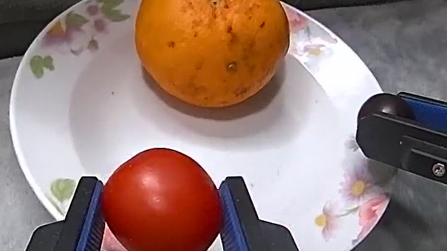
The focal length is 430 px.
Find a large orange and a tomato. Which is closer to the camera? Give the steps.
Large orange: at (211, 31), depth ~ 18.3 cm
Tomato: at (160, 205), depth ~ 10.5 cm
Compare the depths: 10.5 < 18.3
Closer to the camera: tomato
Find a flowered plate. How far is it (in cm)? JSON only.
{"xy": [66, 118], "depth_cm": 18.7}
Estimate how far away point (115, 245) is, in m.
0.136
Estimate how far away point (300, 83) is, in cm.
22.8
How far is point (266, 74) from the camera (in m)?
0.196
